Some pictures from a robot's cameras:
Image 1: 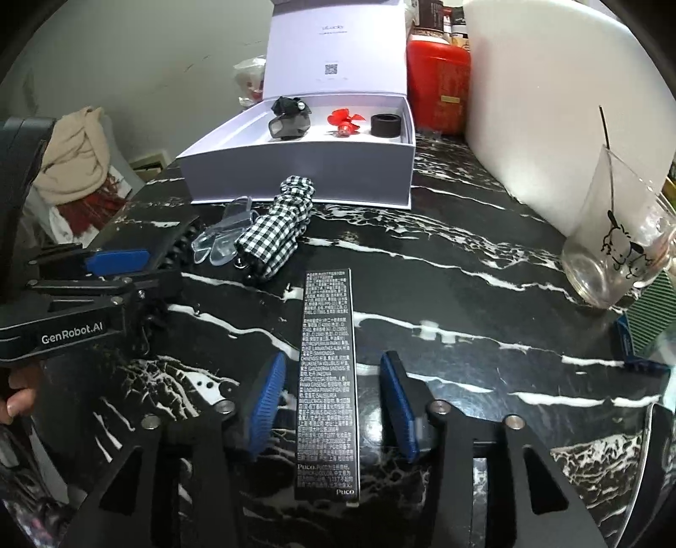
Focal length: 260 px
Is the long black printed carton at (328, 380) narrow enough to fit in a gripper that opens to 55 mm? Yes
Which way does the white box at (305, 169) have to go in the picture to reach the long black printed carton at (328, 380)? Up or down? Down
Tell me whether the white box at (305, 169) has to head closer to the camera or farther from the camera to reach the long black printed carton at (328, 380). Closer
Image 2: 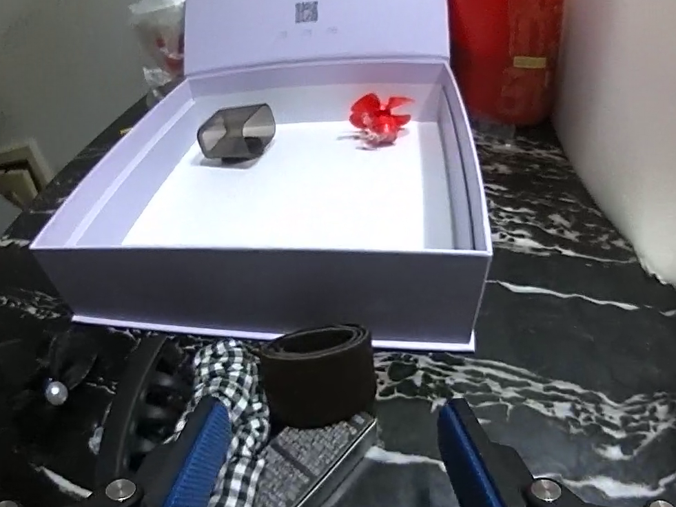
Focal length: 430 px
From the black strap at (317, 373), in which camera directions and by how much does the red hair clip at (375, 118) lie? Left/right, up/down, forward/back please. 36 mm to the right, 157 mm up, 151 mm forward
